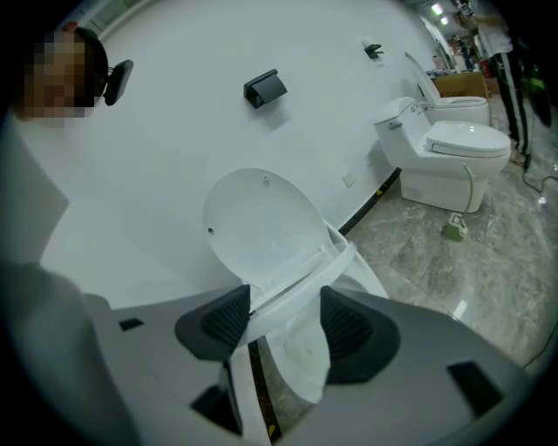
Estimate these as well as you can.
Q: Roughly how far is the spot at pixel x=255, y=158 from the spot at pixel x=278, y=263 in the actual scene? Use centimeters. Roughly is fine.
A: 51 centimeters
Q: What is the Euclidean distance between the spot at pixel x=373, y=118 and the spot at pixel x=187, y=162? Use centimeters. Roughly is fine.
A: 122 centimeters
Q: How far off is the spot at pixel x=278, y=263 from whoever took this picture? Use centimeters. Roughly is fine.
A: 46 centimeters
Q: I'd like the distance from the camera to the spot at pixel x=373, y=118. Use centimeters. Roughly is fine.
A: 70 centimeters
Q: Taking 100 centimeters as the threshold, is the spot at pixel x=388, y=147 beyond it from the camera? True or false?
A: False
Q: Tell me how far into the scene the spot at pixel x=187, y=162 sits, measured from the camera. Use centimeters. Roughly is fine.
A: 53 centimeters
